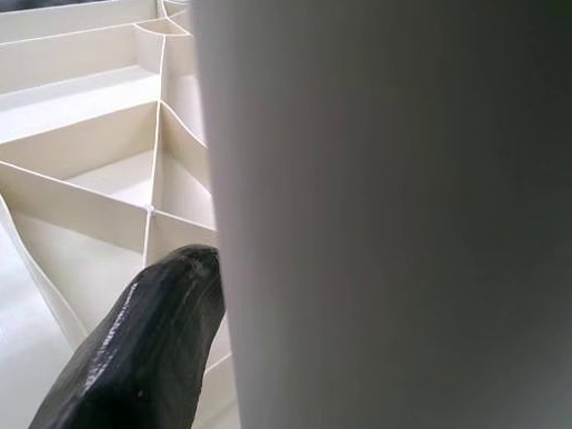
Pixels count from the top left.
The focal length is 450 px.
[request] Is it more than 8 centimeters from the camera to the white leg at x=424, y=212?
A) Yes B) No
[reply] B)
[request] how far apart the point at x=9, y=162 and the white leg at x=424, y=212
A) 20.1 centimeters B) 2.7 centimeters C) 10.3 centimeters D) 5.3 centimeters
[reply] A)
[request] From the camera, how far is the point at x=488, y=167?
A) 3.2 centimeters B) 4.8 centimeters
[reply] B)
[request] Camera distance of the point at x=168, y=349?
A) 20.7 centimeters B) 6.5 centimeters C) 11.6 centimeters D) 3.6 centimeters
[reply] B)
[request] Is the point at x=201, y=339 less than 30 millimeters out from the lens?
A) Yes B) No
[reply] B)
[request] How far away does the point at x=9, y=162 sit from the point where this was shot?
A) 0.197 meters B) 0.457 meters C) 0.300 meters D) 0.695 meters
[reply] A)
